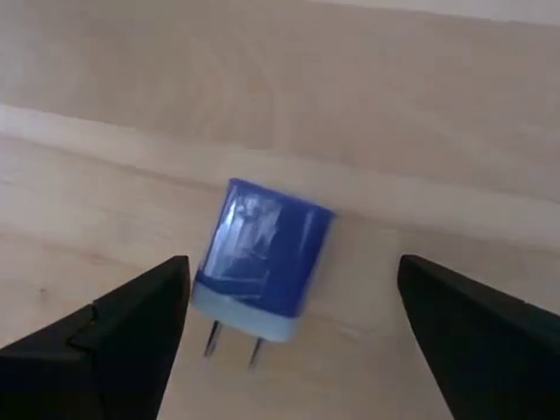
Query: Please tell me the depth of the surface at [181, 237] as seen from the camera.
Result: Roughly 12 centimeters.
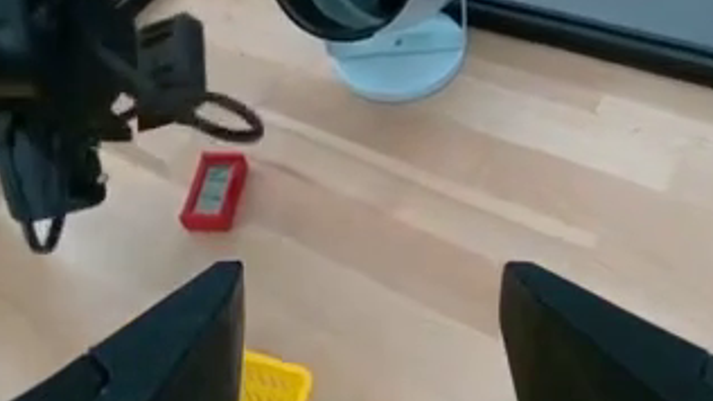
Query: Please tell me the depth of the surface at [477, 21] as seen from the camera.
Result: Roughly 60 centimeters.
